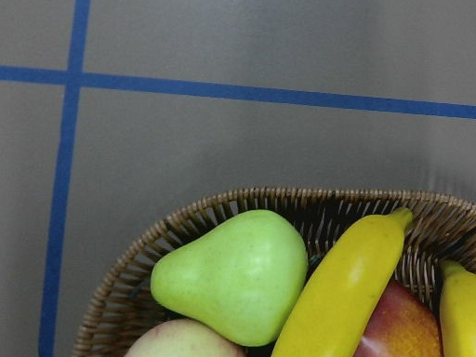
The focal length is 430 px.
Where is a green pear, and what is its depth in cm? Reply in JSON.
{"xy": [235, 280], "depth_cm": 22.7}
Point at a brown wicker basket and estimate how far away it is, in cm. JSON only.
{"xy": [455, 229], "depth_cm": 28.7}
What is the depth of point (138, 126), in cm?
29.7
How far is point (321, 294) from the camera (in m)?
0.216
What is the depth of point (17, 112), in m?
0.290
